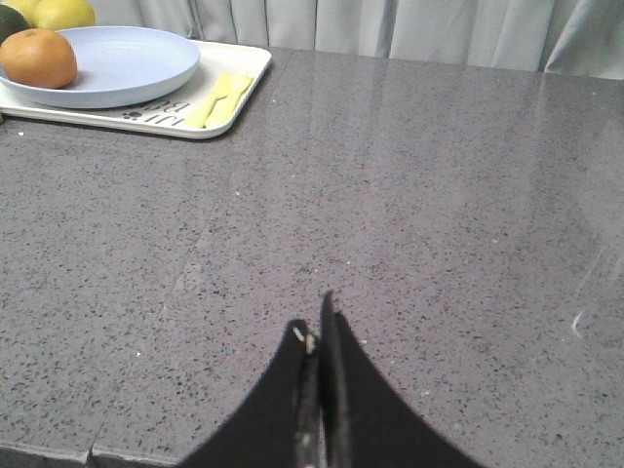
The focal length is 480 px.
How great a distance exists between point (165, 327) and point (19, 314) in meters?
0.089

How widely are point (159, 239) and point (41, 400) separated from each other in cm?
13.5

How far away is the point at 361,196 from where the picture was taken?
41.8cm

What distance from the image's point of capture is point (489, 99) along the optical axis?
0.610m

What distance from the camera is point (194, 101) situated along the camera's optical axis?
0.549 metres

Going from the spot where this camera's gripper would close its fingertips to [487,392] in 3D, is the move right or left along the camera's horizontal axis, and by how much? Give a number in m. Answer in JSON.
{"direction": "right", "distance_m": 0.096}

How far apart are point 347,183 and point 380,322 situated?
0.535 feet

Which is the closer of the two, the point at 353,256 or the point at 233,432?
the point at 233,432

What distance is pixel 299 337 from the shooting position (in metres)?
0.101

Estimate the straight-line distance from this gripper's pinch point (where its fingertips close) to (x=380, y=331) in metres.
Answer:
0.190

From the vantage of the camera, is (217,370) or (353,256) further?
(353,256)

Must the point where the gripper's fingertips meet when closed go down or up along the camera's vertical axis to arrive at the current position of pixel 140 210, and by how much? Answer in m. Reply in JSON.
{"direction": "up", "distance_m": 0.042}

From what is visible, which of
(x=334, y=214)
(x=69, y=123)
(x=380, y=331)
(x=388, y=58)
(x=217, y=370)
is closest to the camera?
(x=217, y=370)

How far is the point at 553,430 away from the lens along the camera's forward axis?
0.252 metres

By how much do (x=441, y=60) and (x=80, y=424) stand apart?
0.665 m

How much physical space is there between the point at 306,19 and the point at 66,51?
0.337m

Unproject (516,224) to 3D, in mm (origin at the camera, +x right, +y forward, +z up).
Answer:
(171, 398, -2)

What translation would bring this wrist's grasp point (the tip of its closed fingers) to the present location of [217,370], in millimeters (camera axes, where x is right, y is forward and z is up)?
(-54, 153, -50)

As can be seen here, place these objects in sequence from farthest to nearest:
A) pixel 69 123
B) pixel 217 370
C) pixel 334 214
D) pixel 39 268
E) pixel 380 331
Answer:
pixel 69 123 > pixel 334 214 > pixel 39 268 > pixel 380 331 > pixel 217 370

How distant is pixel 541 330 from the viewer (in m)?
0.307

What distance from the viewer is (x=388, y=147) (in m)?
0.493

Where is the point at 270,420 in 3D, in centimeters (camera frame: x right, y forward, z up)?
(-0.6, 7.3, -3.0)

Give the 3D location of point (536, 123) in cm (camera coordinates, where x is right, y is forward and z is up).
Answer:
(26.4, 56.1, 11.5)

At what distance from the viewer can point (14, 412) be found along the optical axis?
0.798 feet

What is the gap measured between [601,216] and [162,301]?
0.363 metres

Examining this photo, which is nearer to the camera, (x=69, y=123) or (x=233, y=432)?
(x=233, y=432)

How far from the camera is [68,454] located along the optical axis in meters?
0.229
